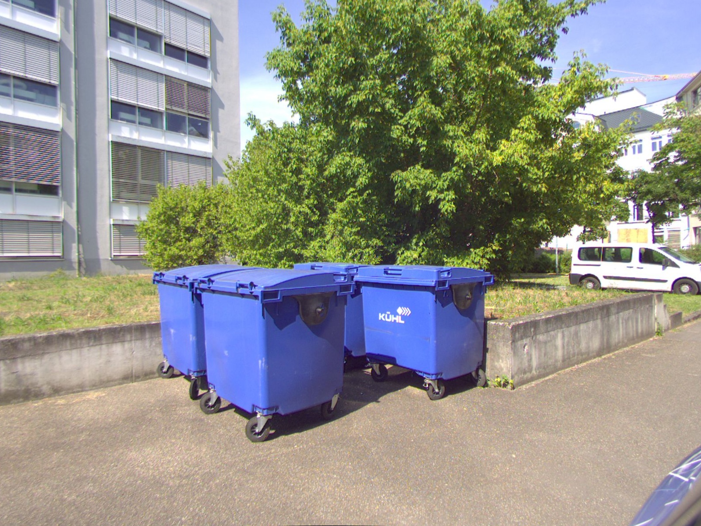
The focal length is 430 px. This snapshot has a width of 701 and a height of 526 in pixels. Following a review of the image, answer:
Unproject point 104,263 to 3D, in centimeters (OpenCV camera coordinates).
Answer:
(-934, 0, 1619)

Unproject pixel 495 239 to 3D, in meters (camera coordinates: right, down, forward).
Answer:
(3.25, -0.52, 9.91)

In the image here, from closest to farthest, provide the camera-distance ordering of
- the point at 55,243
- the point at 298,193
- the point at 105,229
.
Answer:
the point at 298,193, the point at 55,243, the point at 105,229

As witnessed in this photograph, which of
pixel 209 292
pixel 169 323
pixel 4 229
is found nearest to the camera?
pixel 209 292

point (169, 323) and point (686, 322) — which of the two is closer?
point (169, 323)

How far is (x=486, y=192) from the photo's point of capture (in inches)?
373

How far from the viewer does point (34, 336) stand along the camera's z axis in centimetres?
442

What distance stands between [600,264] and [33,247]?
67.8ft

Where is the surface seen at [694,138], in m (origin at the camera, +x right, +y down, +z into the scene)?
(23.55, -8.22, 30.66)

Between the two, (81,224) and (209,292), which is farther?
(81,224)

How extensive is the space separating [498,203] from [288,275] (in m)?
7.60

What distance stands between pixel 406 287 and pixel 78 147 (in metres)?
15.8

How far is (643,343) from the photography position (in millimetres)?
7480

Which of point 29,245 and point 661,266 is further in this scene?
point 661,266

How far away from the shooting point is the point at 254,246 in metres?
10.4

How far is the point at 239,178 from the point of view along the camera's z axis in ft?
33.6

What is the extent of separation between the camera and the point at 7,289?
10365 mm

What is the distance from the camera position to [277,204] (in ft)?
29.6

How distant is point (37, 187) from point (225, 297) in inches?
592

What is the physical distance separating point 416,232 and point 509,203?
2303 millimetres

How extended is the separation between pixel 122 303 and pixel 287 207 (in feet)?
13.1

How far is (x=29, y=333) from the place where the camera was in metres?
4.41

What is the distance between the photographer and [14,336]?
14.1ft
